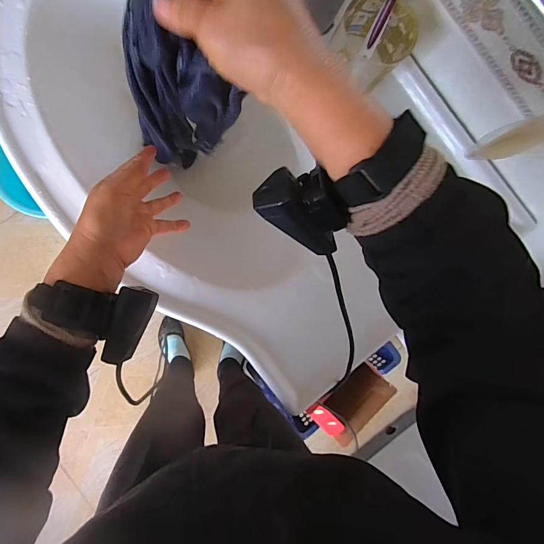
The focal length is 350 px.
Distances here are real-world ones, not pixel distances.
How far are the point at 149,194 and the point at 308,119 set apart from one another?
0.264 meters

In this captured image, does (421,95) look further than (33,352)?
Yes

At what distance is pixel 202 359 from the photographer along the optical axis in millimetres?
1254

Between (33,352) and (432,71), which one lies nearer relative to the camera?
(33,352)

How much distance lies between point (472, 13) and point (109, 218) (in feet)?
1.421

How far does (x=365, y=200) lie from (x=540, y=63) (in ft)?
0.986

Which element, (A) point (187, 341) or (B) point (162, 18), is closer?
(B) point (162, 18)

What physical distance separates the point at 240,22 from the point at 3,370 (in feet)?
0.934

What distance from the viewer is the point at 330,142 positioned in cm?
20.6

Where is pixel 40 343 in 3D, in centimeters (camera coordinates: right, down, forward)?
(-18.4, 5.7, 26.8)

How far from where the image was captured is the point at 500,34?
375 millimetres

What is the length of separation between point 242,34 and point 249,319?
348 mm

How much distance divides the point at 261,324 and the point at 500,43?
0.413 meters

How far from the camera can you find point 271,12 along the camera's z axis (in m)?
0.173

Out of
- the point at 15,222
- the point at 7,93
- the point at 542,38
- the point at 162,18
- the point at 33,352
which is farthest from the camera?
the point at 15,222

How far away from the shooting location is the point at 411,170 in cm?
20.9

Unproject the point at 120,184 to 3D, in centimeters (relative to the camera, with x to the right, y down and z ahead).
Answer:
(-14.2, -8.2, 31.1)

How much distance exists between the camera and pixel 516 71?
0.392m

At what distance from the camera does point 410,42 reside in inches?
15.83

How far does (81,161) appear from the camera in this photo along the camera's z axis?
0.428m

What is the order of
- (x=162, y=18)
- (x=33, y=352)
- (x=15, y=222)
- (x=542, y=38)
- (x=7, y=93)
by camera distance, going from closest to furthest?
(x=162, y=18) < (x=33, y=352) < (x=542, y=38) < (x=7, y=93) < (x=15, y=222)

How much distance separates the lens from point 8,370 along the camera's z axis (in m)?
0.253

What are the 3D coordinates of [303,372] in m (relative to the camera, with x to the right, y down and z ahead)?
(0.037, 0.129, 0.478)
